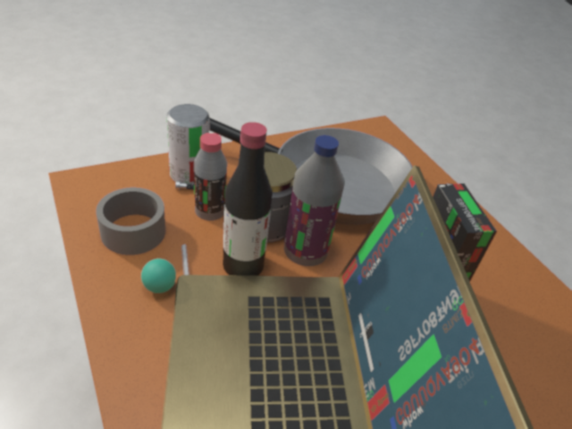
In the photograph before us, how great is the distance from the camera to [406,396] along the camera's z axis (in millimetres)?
512

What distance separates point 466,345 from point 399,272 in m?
0.14

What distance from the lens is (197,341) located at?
623 mm

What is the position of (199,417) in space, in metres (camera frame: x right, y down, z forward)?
(-0.093, 0.220, 0.553)

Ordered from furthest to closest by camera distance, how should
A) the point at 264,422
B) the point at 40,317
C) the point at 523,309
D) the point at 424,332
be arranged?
the point at 40,317
the point at 523,309
the point at 264,422
the point at 424,332

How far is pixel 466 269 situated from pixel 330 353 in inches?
7.78

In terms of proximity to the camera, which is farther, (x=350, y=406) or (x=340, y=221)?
(x=340, y=221)

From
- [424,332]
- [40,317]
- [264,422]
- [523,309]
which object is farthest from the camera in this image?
[40,317]

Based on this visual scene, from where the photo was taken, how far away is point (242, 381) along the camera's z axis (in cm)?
59.1

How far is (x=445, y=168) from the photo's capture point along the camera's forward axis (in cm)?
217.9

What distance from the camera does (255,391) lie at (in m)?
0.58

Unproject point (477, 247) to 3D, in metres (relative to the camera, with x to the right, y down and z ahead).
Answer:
(0.226, 0.038, 0.601)

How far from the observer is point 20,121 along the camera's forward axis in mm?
2093

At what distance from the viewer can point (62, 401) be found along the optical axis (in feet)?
4.12

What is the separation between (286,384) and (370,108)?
2067 millimetres

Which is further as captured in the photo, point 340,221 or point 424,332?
point 340,221

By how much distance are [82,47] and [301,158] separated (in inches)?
84.41

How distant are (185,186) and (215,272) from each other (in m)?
0.18

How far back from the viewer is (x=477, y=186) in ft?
6.92

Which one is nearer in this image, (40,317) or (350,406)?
(350,406)

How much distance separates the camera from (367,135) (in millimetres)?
950

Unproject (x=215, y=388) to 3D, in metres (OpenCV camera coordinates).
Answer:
(-0.080, 0.198, 0.581)

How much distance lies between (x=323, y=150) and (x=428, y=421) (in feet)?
1.07
